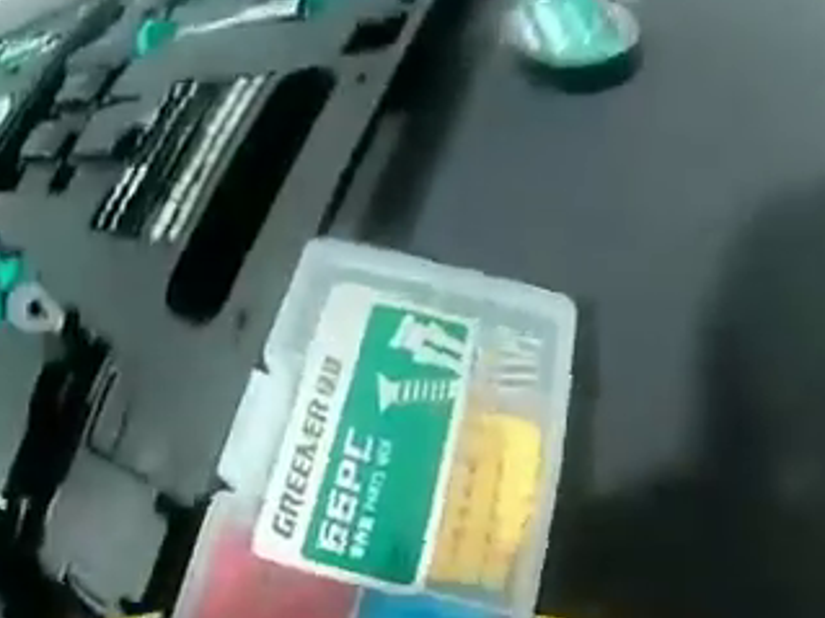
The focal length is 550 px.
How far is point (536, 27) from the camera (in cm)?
17.1
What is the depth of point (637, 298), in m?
0.143
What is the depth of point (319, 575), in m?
0.096
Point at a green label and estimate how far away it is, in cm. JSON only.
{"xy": [355, 484], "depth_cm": 10.3}
